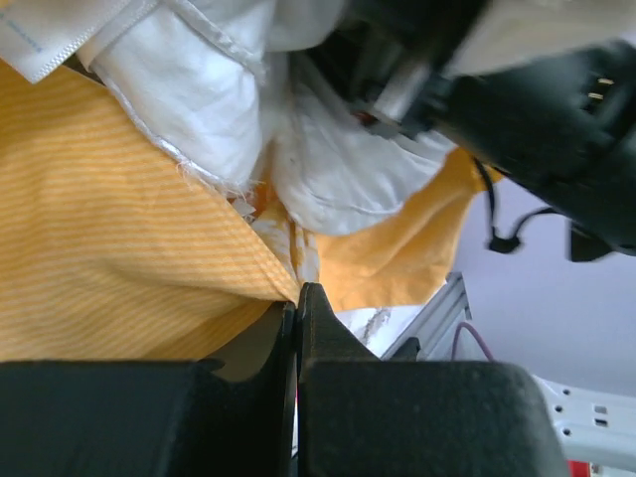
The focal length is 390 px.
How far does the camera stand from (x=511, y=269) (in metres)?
0.63

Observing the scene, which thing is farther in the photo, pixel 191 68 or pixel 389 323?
pixel 389 323

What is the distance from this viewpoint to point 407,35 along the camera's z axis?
3.88 inches

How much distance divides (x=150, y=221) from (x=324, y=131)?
0.08 m

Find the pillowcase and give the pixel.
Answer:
[120, 229]

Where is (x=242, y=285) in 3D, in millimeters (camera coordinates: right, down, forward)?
(-25, 13, 123)

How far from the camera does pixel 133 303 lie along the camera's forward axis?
126mm

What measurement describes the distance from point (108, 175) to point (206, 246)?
35 millimetres

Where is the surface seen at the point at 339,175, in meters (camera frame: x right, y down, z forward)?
(0.008, -0.029, 0.168)

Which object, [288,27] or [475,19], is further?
[288,27]

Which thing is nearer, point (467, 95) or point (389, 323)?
point (467, 95)

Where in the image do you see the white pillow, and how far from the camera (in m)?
[338, 170], 0.167 m

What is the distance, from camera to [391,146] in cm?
16.3

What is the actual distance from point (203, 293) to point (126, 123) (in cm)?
5.7

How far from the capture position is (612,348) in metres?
0.58

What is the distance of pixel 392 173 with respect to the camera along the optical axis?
16.8 cm

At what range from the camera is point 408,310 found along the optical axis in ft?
1.76

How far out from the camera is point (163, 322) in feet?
0.42

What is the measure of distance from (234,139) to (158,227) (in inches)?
1.48
